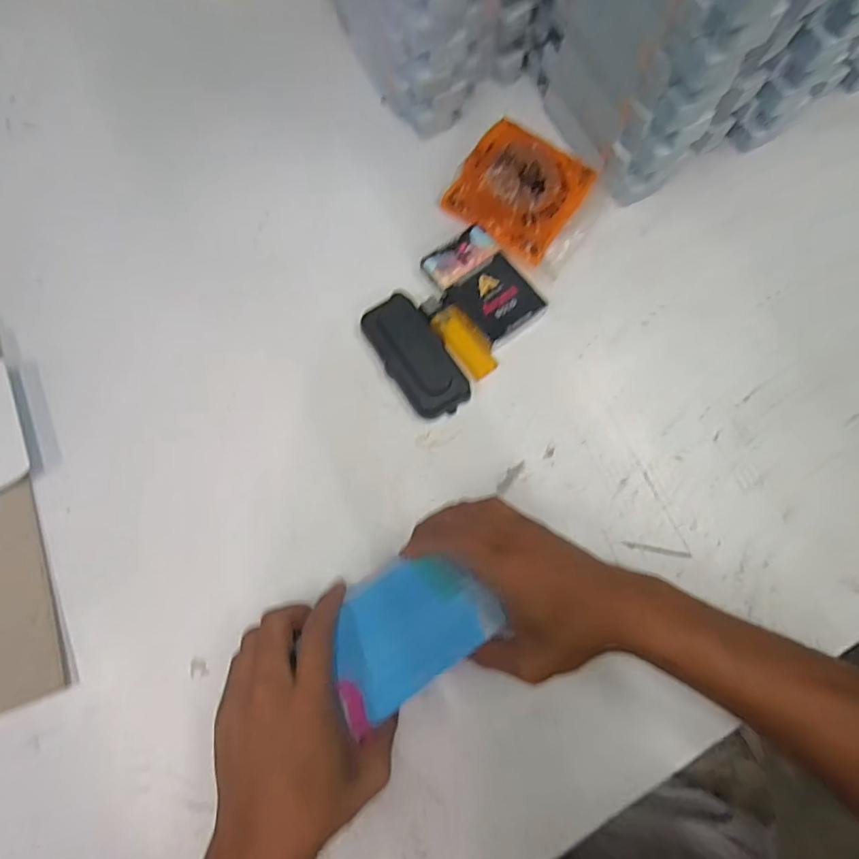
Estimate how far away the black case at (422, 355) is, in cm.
43.3
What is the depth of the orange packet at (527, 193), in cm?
45.9
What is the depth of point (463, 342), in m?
0.44
